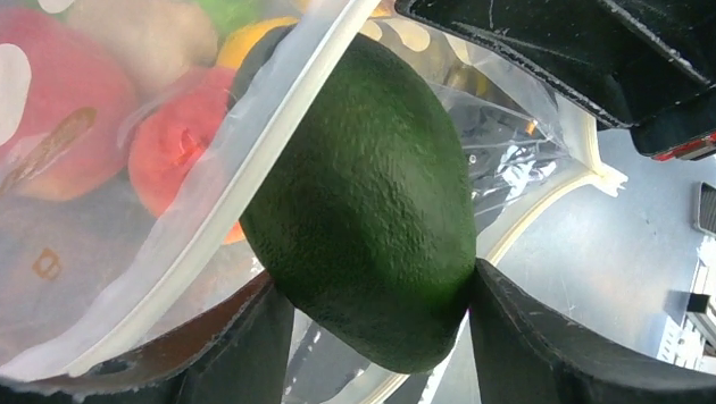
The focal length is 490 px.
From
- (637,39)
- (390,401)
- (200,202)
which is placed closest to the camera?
(200,202)

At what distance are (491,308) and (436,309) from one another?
14 mm

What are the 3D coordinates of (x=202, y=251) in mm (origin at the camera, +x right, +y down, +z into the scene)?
(-30, 10, 97)

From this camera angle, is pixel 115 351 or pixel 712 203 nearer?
pixel 115 351

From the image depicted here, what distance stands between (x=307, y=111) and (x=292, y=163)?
11 mm

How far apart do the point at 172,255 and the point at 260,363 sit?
0.030 meters

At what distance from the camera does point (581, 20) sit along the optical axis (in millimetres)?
110

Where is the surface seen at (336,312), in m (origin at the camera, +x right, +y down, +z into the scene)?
(-0.005, 0.026, 0.117)

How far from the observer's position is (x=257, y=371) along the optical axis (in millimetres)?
104

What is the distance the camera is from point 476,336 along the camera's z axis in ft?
0.420

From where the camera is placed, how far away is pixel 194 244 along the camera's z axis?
96 millimetres

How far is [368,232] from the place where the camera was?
0.107 m

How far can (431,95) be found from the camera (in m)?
0.117

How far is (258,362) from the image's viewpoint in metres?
0.105

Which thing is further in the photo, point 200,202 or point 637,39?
point 637,39

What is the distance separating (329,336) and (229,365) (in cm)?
28.4

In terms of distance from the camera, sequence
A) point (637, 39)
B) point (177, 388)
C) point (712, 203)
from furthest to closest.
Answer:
1. point (712, 203)
2. point (637, 39)
3. point (177, 388)

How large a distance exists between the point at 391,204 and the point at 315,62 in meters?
0.035

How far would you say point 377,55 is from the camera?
0.361ft

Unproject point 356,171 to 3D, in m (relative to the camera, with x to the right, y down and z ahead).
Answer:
(0.000, -0.006, 0.104)

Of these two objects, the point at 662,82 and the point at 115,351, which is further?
the point at 662,82

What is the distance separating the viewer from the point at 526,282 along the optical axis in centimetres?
47.8
